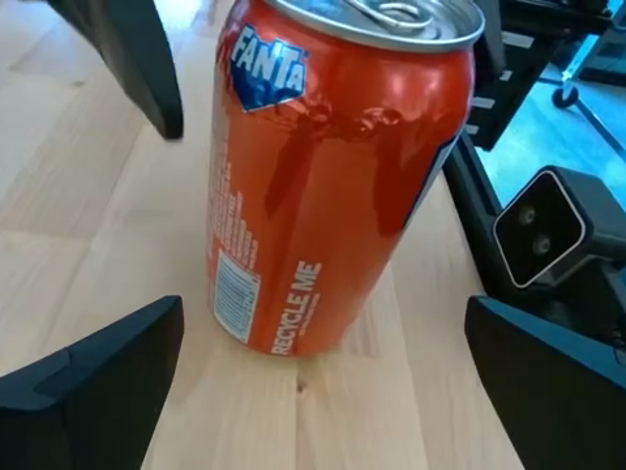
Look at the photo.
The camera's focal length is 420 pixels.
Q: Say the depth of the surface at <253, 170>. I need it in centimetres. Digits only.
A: 10.0
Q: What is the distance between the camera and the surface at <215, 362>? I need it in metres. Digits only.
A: 0.157
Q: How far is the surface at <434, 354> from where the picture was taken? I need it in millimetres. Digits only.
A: 182
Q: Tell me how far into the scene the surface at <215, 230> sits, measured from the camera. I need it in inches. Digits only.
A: 5.0
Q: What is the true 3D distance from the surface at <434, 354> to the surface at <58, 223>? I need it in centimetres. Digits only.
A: 17.6
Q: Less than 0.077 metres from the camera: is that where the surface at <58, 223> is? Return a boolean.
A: false
